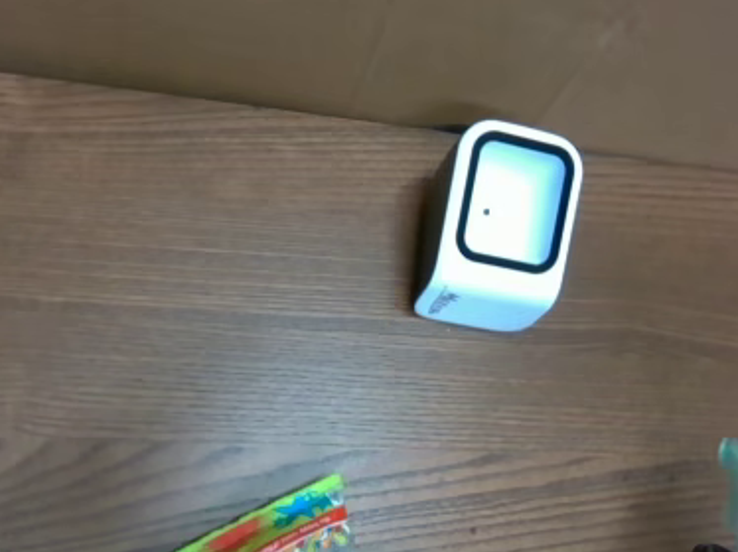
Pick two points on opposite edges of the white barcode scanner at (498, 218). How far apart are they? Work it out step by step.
Actual span ≈ 13.6 cm
Opposite edges: (477, 326), (517, 125)
Span in pixels = √((517 - 477)² + (326 - 125)²) = 205 px
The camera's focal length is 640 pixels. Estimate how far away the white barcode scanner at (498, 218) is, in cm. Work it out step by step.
Depth = focal length × actual span / span in pixels = 640 × 13.6 / 205 = 42.5 cm
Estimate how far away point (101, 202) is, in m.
0.438
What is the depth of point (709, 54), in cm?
43.1
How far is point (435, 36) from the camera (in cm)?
41.9
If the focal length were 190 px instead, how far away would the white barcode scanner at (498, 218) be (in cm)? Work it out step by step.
Depth = focal length × actual span / span in pixels = 190 × 13.6 / 205 = 12.6 cm
